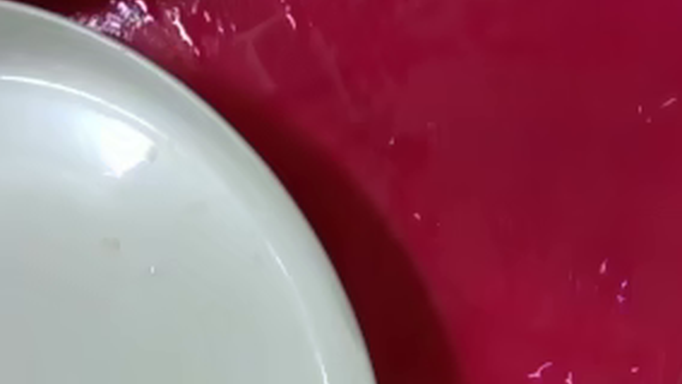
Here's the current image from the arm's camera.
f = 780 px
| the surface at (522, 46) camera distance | 0.147 m. |
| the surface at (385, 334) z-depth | 0.155 m. |
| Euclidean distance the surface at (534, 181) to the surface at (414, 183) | 0.022 m. |
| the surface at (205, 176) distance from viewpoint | 0.156 m. |
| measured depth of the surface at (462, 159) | 0.150 m. |
